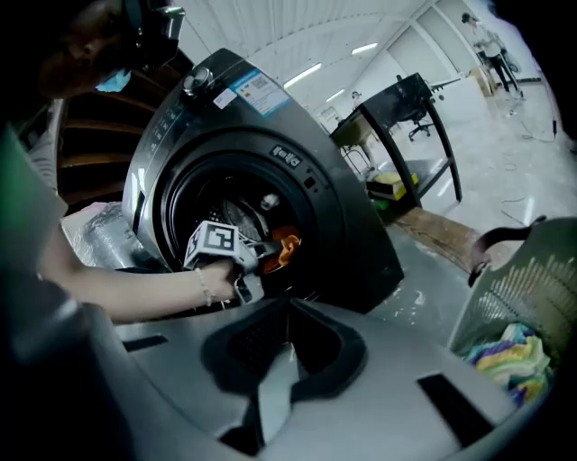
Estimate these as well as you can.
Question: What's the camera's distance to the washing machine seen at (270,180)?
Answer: 252 mm.

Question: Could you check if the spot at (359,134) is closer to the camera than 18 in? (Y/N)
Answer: N.

